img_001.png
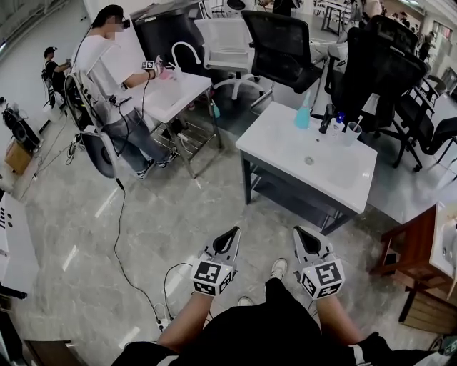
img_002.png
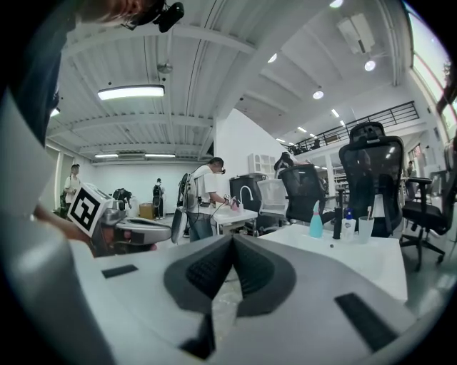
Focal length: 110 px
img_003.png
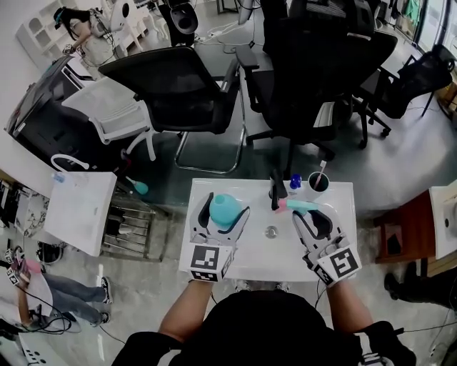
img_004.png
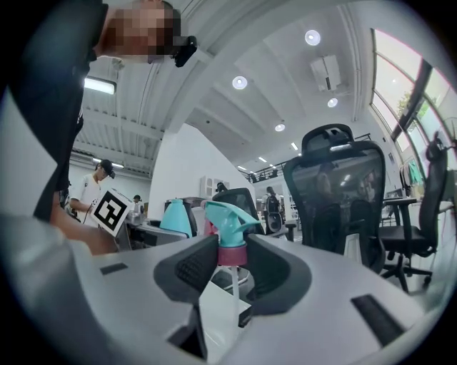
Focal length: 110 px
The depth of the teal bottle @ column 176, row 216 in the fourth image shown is 21.1 cm.
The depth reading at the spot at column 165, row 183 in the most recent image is 165.6 cm.
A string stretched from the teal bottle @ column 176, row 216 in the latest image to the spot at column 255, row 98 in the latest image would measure 478.1 cm.
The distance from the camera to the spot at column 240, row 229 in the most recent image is 10.2 cm.
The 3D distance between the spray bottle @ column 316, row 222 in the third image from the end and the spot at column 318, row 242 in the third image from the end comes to 12.0 cm.
